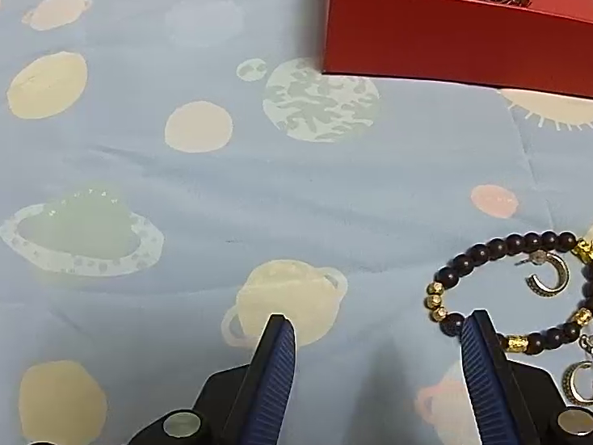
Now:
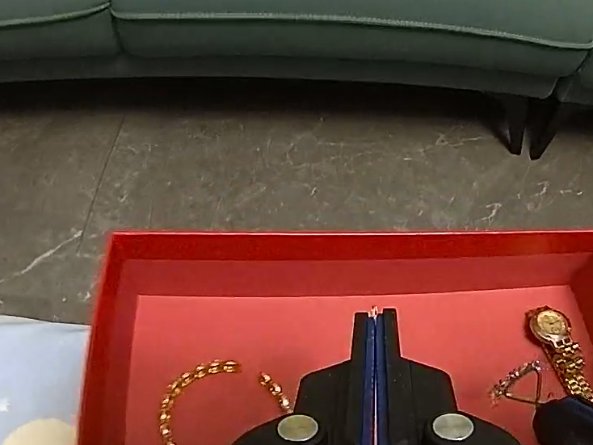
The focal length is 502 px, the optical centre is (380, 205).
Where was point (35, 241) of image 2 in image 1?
hidden
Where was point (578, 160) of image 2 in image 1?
out of view
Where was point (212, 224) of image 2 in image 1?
hidden
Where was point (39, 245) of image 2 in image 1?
hidden
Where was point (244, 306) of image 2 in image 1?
out of view
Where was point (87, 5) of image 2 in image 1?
out of view
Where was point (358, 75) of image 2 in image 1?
out of view
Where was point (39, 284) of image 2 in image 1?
hidden
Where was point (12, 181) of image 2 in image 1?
out of view
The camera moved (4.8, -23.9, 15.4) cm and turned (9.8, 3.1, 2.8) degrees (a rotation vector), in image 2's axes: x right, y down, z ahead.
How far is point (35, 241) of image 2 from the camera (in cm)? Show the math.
In image 1: hidden, so can't triangulate
Depth ≈ 65.1 cm
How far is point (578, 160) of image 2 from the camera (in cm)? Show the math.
In image 1: out of view, so can't triangulate
Depth ≈ 97.9 cm
